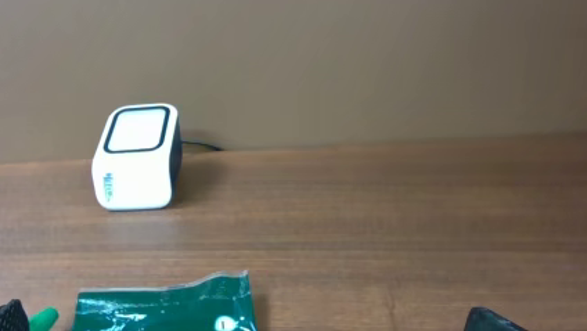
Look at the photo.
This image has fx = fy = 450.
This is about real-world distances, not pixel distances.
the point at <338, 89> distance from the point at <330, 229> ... 8.9 inches.
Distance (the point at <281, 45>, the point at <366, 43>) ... 4.2 inches.
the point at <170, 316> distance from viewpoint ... 12.9 inches.
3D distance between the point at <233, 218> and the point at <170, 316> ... 6.4 inches.
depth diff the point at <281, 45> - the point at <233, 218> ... 3.9 inches.
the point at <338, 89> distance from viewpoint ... 23.9 inches.
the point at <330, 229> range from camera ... 17.8 inches.
